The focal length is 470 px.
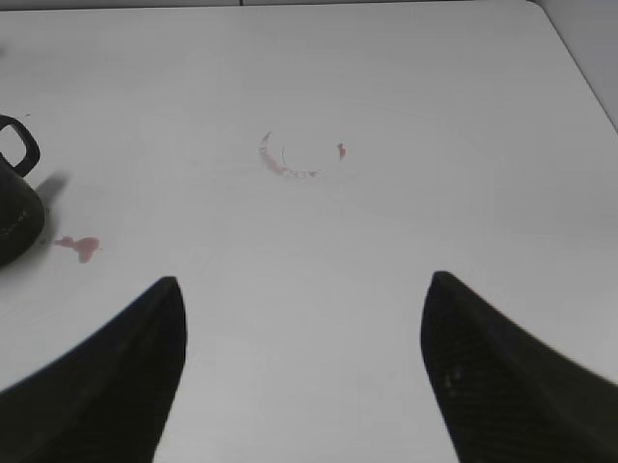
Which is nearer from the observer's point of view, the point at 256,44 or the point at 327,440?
the point at 327,440

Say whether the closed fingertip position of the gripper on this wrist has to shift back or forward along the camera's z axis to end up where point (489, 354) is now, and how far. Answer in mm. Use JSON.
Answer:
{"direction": "back", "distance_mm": 36}

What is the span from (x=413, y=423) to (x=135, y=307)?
0.255 meters

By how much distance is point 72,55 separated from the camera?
55.8 cm

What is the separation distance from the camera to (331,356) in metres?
0.331

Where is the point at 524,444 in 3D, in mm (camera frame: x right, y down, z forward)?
(32, 35, 72)

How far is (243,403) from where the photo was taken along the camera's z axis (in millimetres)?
313

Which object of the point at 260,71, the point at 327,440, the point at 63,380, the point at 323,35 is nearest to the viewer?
the point at 63,380

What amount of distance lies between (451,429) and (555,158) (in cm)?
40.2

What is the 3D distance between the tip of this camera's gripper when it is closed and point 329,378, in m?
0.219

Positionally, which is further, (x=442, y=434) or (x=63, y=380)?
(x=442, y=434)

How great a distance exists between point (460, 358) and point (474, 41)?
0.542 meters

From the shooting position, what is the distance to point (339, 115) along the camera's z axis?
0.486 metres

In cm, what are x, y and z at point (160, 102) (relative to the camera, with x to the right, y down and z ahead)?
(-15.9, -11.8, 50.2)

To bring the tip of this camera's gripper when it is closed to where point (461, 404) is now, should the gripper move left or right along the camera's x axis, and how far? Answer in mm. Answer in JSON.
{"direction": "right", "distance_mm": 32}

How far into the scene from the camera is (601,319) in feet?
1.126

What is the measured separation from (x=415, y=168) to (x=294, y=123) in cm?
13.0

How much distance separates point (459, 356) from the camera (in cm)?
9.8

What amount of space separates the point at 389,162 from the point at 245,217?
144 millimetres

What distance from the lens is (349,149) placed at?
455 millimetres

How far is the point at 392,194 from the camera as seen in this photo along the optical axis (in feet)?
1.376

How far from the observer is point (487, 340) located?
0.087 m

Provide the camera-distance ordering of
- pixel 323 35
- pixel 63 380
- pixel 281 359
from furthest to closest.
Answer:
pixel 323 35, pixel 281 359, pixel 63 380

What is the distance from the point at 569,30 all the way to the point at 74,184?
558mm

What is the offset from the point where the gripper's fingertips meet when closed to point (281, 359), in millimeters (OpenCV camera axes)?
(-19, 76, 210)

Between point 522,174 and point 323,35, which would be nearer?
point 522,174

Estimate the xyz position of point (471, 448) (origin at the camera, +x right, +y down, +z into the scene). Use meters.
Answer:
(0.032, 0.046, 0.094)
